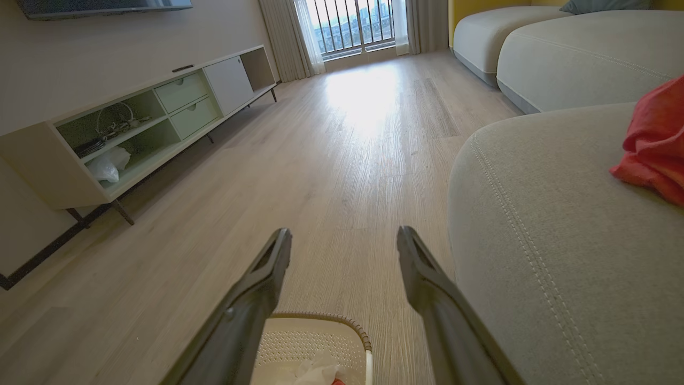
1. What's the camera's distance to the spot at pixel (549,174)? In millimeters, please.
Roughly 297 millimeters from the viewpoint.
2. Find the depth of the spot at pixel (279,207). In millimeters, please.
1040 millimeters or so.
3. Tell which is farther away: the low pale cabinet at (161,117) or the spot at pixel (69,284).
Probably the low pale cabinet at (161,117).
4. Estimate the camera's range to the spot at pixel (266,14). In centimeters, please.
The spot at pixel (266,14) sits about 301.7 centimeters away.
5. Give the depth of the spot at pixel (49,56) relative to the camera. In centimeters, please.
114.0 centimeters or so.
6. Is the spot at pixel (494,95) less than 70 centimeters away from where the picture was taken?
No.
